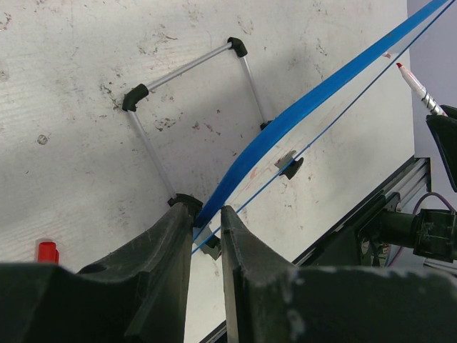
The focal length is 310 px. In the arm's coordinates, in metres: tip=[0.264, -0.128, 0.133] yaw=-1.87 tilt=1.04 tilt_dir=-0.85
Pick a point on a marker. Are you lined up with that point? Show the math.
Marker: pixel (435, 110)
Spot straight below the gripper: (103, 189)
Gap right in the picture ≈ 0.268 m
Gap up in the picture ≈ 0.073 m
Picture right, in the arm's axes = (cos(yaw), sin(yaw)) = (cos(-1.87), sin(-1.87)) = (-0.295, -0.956)
Picture up, in the arm's axes = (-sin(yaw), cos(yaw)) = (0.956, -0.295)
Move = gap right × picture right + gap up × picture up = 0.268 × (-0.295, -0.956) + 0.073 × (0.956, -0.295) = (-0.009, -0.278) m
New position = tip + move = (0.264, -0.128) + (-0.009, -0.278) = (0.255, -0.406) m
Distance to move = √((-0.009)² + (-0.278)²) = 0.278 m
Lined up (within 0.02 m)? 0.278 ≥ 0.02, so no
